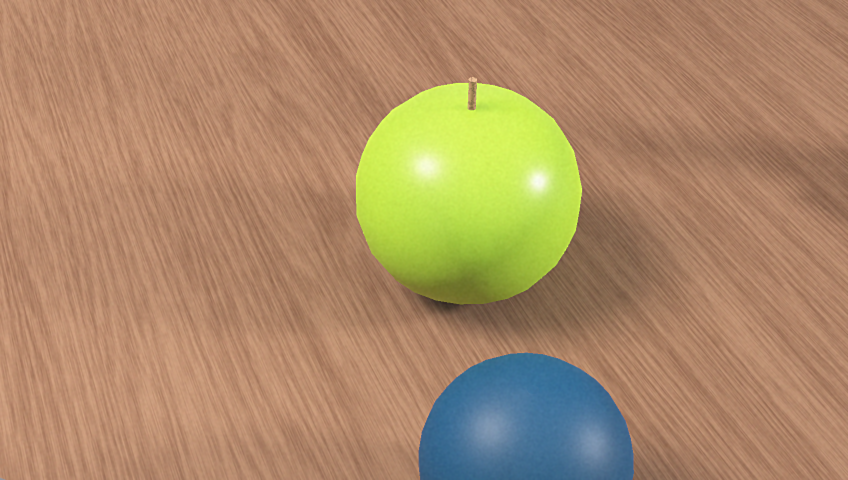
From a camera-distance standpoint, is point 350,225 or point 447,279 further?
point 350,225

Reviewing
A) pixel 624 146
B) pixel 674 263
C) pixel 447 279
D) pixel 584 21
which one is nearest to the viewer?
pixel 447 279

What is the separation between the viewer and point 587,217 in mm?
400

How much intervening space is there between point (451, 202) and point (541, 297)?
6.4cm

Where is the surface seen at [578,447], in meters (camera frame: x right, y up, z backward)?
(0.036, -0.049, -0.261)

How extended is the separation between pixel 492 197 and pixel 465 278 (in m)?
0.027

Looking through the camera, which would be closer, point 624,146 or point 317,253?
point 317,253

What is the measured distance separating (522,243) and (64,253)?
16.2cm

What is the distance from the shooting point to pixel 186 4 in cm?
50.9

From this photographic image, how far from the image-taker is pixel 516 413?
26.3cm

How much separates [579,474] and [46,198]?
23.6 centimetres

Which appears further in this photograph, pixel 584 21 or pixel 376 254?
pixel 584 21

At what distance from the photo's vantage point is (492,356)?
0.349m

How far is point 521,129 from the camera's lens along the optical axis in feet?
1.087

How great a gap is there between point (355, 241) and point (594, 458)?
15.0cm

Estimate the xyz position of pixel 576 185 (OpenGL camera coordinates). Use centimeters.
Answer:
(4.7, 1.7, -34.3)

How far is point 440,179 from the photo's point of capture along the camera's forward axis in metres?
0.323

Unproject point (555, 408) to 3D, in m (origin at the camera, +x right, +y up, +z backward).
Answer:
(0.031, -0.040, -0.264)

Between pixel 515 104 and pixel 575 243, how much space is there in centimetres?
7.0

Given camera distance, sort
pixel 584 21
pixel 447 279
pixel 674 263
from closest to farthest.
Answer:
pixel 447 279 → pixel 674 263 → pixel 584 21

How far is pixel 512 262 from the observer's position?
331 mm

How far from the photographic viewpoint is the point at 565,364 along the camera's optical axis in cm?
28.1

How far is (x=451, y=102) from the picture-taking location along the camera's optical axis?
13.29 inches
